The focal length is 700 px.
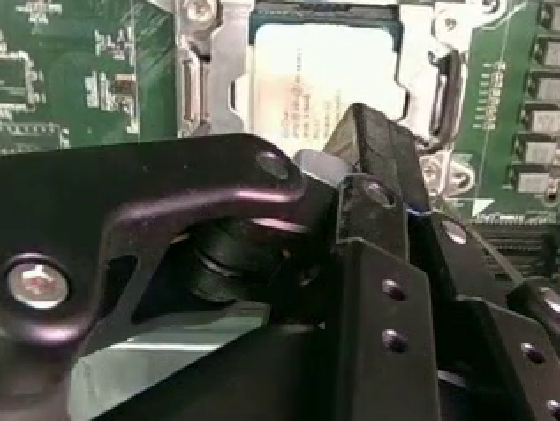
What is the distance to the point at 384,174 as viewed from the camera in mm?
139

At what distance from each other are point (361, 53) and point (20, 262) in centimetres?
14.2

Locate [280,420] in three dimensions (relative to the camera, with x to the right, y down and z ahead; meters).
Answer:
(0.000, 0.022, 0.075)

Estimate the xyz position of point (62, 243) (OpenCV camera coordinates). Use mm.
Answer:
(-23, 3, 78)

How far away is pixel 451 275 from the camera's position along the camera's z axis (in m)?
0.11

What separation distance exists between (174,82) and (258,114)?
27 mm

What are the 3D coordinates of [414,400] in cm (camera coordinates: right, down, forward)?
(1.4, 2.0, 7.5)

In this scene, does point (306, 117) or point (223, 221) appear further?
point (306, 117)

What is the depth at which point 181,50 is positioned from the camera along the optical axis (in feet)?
0.65

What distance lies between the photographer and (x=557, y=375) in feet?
0.30

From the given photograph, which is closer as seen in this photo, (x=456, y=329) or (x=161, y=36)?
(x=456, y=329)

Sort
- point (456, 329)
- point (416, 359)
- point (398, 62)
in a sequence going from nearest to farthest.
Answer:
point (416, 359)
point (456, 329)
point (398, 62)

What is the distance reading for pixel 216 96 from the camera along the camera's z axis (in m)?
0.20

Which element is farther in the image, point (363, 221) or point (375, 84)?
point (375, 84)

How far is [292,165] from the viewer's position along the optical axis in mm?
117

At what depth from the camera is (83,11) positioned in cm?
20.0

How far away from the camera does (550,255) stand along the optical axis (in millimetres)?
230

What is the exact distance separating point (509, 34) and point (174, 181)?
0.466 feet

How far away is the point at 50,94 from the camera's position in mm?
212

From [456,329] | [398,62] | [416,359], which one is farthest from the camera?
[398,62]

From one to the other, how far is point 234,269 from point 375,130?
0.191 feet

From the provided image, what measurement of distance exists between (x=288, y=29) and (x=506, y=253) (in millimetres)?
109

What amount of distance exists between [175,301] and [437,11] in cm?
12.7
